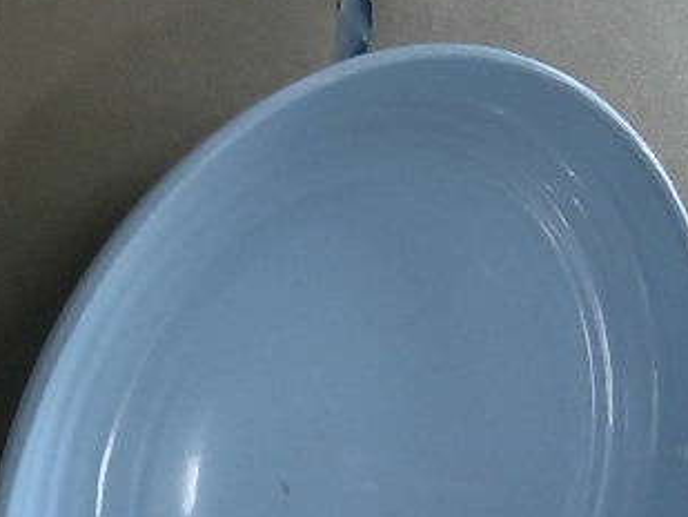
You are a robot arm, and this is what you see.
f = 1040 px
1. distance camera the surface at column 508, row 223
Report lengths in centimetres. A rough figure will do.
Approximately 26 centimetres.
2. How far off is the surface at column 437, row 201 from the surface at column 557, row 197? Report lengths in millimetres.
Approximately 36 millimetres.
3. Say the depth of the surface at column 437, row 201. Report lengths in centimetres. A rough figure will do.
Approximately 24 centimetres.
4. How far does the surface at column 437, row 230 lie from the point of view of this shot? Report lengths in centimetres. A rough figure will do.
Approximately 25 centimetres.
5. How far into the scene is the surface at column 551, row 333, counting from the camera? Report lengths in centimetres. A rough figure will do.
Approximately 28 centimetres.
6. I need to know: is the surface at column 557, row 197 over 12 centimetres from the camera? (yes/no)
Yes.
